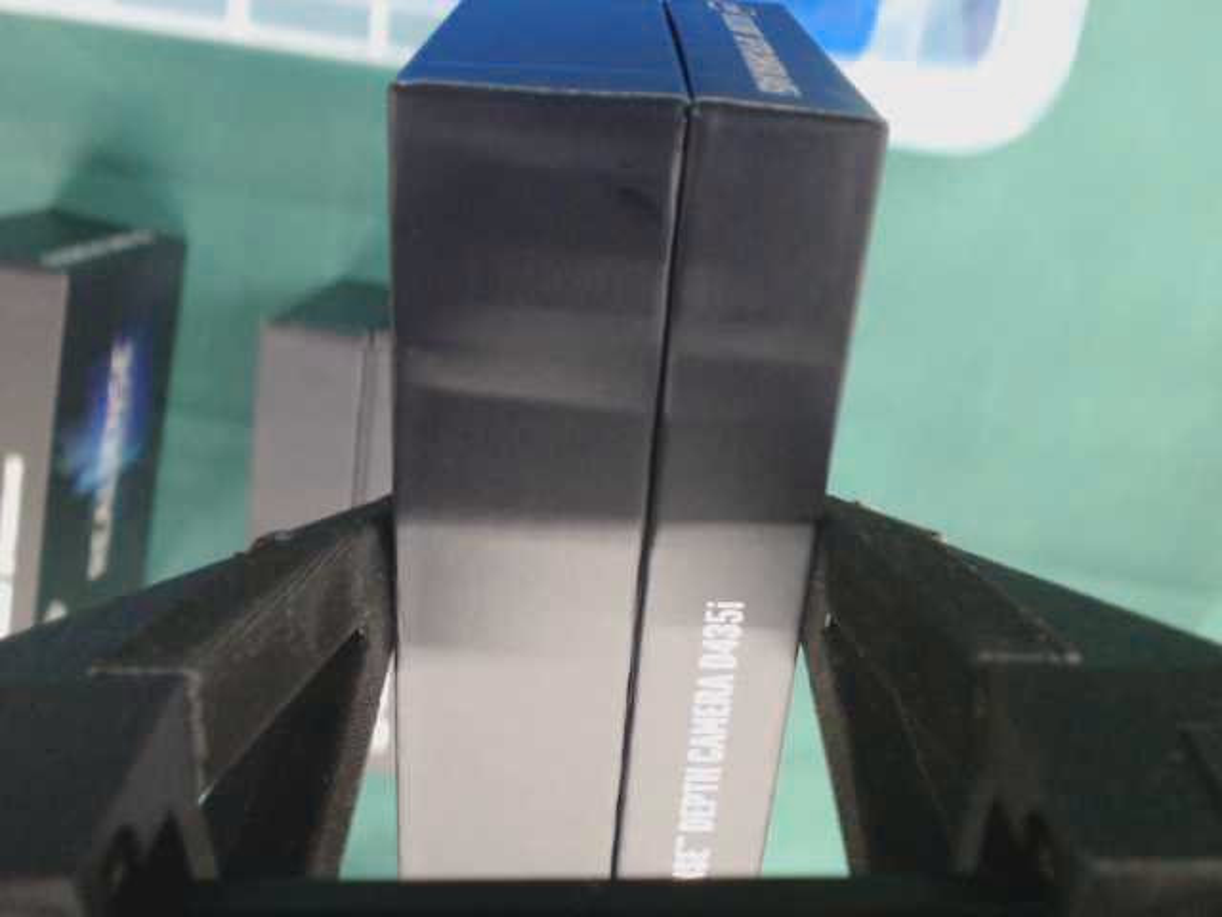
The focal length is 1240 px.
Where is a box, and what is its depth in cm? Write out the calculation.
Location: (631, 480)
Endpoints: (396, 439), (831, 439)
Size in pixels = 831 - 396 = 435 px
True size ≈ 4.6 cm
Depth = focal length * true size / size in pixels = 1240 * 4.6 / 435 = 13.1 cm
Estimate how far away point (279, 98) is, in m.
0.427
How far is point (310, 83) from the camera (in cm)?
42.4
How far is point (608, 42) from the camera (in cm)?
13.4
